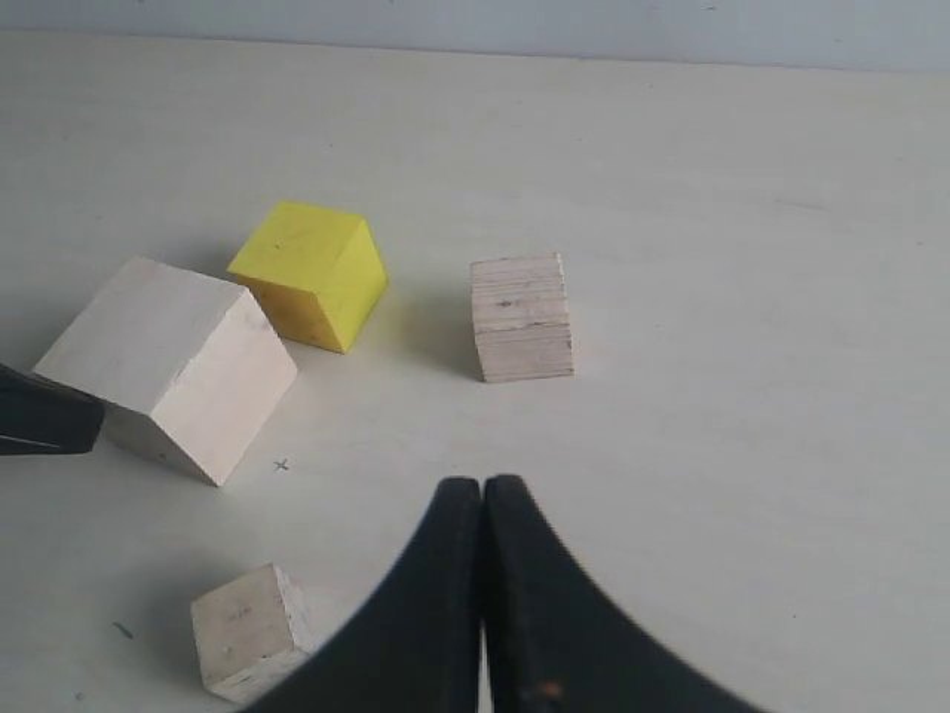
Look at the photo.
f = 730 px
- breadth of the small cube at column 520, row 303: 5cm.
